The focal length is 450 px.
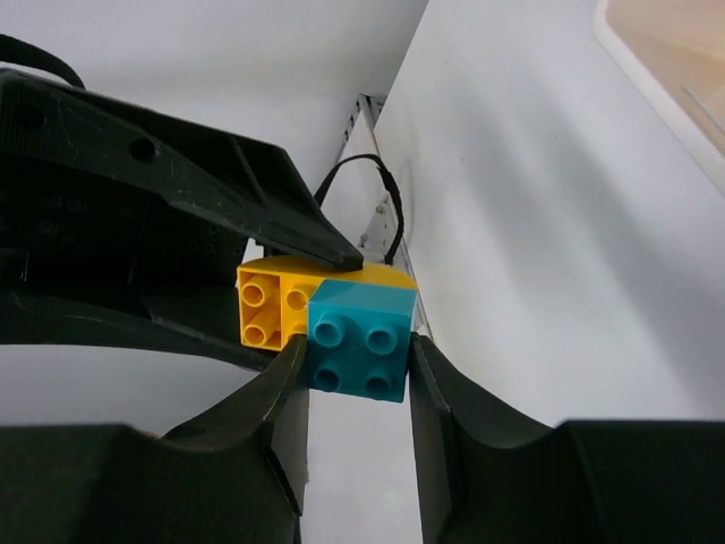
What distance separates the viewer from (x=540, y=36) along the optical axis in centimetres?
35.6

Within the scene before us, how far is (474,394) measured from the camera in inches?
3.59

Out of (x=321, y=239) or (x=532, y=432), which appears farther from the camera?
(x=321, y=239)

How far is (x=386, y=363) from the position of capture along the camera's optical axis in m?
0.13

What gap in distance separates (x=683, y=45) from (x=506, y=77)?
203 millimetres

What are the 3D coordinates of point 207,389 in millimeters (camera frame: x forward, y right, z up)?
(1372, -504, -345)

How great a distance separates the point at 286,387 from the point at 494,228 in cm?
33.3

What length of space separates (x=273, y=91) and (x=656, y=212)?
627 millimetres

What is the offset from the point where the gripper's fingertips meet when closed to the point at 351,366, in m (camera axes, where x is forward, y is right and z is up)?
(-0.014, -0.003, -0.005)

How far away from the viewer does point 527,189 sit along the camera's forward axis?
1.181ft

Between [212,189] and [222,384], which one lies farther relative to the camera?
[222,384]

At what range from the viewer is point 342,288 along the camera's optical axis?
0.467ft

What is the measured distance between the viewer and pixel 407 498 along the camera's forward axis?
497 mm

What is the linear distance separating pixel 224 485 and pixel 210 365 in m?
1.33

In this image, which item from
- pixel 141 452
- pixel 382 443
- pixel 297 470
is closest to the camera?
pixel 141 452

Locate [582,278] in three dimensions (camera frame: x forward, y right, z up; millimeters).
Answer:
(304, 145, 0)

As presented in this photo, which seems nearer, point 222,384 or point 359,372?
point 359,372

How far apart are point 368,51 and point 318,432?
25.83 inches

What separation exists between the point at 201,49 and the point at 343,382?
674 mm

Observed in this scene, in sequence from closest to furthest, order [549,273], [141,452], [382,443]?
1. [141,452]
2. [549,273]
3. [382,443]

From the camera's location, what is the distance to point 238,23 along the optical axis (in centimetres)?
62.8

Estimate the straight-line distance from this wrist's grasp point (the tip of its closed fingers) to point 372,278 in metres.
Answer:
0.02

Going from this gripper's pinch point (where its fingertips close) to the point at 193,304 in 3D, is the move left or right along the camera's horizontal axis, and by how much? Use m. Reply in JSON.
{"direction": "left", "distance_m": 0.071}

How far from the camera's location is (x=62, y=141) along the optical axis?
142 mm

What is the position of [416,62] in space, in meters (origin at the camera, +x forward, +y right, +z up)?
(0.562, 0.058, 0.272)

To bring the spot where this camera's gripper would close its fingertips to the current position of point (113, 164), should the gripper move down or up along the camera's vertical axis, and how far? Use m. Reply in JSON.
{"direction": "up", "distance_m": 0.059}

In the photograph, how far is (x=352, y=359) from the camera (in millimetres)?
134
